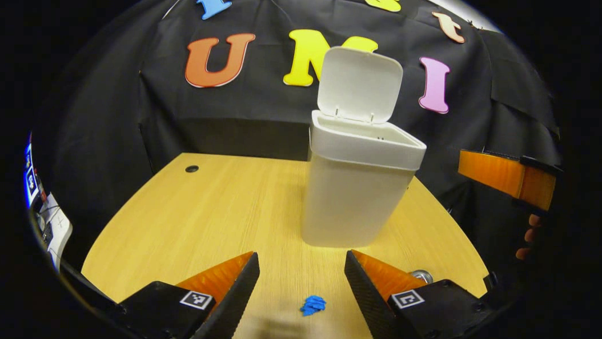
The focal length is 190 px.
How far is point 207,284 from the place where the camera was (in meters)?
0.080

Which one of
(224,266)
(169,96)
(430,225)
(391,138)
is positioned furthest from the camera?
(169,96)

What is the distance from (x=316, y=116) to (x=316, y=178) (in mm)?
137

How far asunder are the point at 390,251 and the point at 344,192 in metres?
0.217

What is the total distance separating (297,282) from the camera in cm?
25.7

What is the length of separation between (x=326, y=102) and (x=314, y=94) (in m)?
0.273

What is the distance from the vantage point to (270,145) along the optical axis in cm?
66.6

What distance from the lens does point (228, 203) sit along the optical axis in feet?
1.391

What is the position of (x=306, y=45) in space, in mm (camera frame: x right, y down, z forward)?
(17, -515, 520)

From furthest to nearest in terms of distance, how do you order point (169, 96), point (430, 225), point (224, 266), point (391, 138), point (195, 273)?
point (169, 96)
point (430, 225)
point (391, 138)
point (195, 273)
point (224, 266)

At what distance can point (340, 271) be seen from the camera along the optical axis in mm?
284

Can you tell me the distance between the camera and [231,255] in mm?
287

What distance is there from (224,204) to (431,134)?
2.737 ft

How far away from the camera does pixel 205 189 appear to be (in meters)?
0.459

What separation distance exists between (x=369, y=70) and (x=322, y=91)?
11.8 cm

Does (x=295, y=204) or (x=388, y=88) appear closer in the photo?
(x=388, y=88)

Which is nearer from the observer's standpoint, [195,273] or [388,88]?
[195,273]

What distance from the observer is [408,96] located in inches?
23.99

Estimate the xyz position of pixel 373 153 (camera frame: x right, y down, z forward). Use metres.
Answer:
(0.096, -0.025, 0.228)

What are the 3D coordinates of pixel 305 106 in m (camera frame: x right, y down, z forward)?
(0.014, -0.255, 0.617)

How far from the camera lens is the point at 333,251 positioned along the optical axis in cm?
33.1

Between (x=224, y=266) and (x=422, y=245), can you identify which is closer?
(x=224, y=266)

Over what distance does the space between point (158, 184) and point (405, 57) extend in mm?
1045
